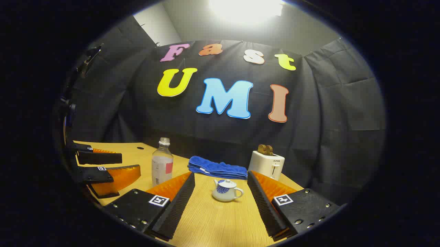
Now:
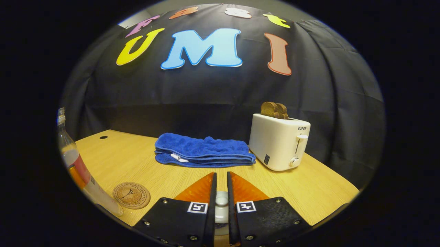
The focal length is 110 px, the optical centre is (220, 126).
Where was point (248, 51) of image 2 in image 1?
[256, 103]
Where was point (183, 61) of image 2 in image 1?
[212, 109]
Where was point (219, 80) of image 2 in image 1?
[234, 126]
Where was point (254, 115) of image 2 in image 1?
[253, 151]
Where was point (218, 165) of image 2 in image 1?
[227, 177]
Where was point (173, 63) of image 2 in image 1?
[205, 109]
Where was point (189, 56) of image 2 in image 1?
[216, 106]
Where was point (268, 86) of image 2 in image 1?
[266, 131]
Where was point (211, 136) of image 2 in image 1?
[224, 161]
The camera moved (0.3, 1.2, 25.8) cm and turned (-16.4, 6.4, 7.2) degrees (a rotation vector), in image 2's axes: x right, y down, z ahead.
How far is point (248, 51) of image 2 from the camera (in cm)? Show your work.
Same point in image 1: (256, 103)
Lens distortion: too large to triangulate
Estimated depth ≈ 38.6 cm
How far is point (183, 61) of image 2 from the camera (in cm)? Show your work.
Same point in image 1: (212, 109)
Lens distortion: too large to triangulate
Estimated depth ≈ 37.2 cm
